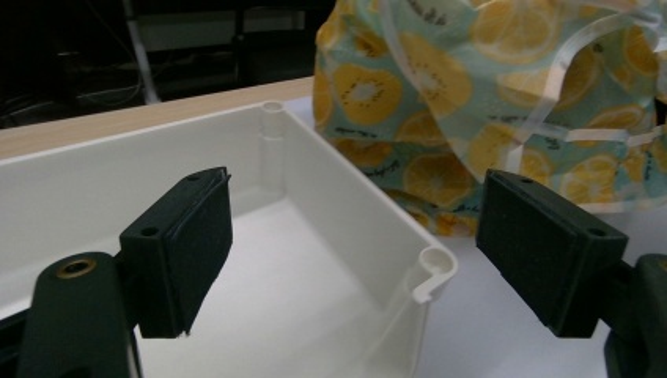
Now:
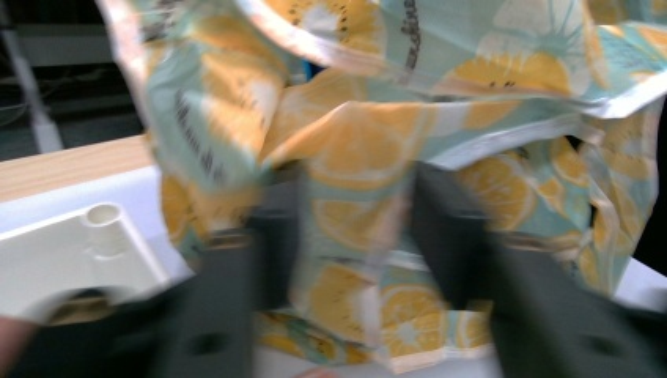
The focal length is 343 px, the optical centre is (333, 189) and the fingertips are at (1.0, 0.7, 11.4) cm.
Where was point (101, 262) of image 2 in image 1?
[268, 142]
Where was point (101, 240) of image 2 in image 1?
[270, 124]
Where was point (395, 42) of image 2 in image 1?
out of view
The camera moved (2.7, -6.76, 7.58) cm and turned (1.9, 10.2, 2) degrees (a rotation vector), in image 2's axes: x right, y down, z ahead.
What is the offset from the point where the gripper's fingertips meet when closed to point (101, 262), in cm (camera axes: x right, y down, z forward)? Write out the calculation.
In image 1: (268, 142)
Lens distortion: small
Without the rotation = (268, 142) rotated by (-1.9, -10.2, -2) degrees = (201, 155)
Shift in y = 155 - 262 = -107 px
Pixels from centre = 155 - 189 = -34 px
Depth = (focal length · move down - pixels from centre · move ahead) / shift = (343 · (-6.76) - (-34) · 7.58) / (-107) = (-2318.68 - (-257.72)) / (-107) = -2060.96 / (-107) = 19.3 cm
Right of the camera ≈ -13.2 cm
Down from the camera ≈ 4.2 cm
From the fingertips = (right, down, depth) - fingertips = (-13.2, 4.2, 19.3) - (1.0, 0.7, 11.4) = (-14.2, 3.5, 7.9) cm
Between the fingers? no
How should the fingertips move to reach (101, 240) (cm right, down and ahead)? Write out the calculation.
In image 1: (270, 124)
Lens distortion: small
Without the rotation = (270, 124) rotated by (-1.9, -10.2, -2) degrees = (202, 136)
Shift in y = 136 - 240 = -104 px
Pixels from centre = 136 - 189 = -53 px
Depth = (focal length · move down - pixels from centre · move ahead) / shift = (343 · (-6.76) - (-53) · 7.58) / (-104) = (-2318.68 - (-401.74)) / (-104) = -1916.94 / (-104) = 18.4 cm
Right of the camera ≈ -12.6 cm
Down from the camera ≈ 2.8 cm
From the fingertips = (right, down, depth) - fingertips = (-12.6, 2.8, 18.4) - (1.0, 0.7, 11.4) = (-13.6, 2.1, 7.0) cm
Between the fingers? no
